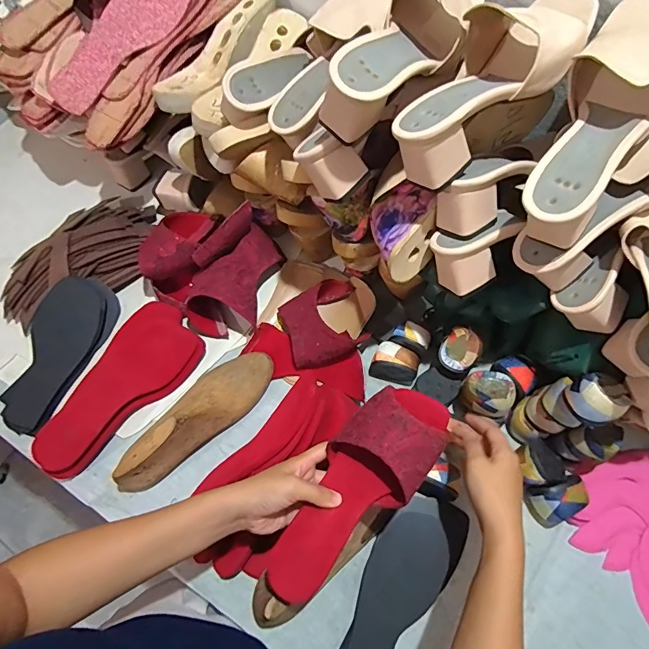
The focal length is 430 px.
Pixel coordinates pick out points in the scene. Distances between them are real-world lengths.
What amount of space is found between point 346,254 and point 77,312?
389 millimetres

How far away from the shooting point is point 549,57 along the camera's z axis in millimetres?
368

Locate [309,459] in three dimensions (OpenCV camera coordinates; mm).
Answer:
(-16, 142, 455)

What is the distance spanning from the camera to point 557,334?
1.666 feet

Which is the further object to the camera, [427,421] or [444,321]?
[444,321]

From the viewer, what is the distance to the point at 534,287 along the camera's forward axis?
1.563 feet

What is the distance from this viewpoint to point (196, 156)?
63.4 cm

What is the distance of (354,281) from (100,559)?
445 mm

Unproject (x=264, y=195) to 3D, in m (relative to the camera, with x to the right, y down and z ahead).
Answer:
(-0.088, -0.189, 0.632)

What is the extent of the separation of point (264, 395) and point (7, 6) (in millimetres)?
740

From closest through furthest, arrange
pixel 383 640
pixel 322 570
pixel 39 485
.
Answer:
pixel 322 570
pixel 383 640
pixel 39 485

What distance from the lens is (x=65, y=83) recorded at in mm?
604

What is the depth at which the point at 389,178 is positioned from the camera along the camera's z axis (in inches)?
21.30

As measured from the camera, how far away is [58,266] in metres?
0.649

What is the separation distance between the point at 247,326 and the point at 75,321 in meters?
0.240

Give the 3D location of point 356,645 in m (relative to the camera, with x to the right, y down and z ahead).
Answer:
(0.036, 0.360, 0.486)

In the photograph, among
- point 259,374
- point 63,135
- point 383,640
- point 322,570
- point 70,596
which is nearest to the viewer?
point 70,596

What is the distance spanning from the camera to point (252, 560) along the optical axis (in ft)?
1.691

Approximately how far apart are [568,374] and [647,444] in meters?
0.182

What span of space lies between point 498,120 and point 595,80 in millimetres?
88

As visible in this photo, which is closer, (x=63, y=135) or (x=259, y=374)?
(x=259, y=374)

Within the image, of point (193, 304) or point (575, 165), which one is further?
point (193, 304)

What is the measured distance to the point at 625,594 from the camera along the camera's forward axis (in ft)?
1.638
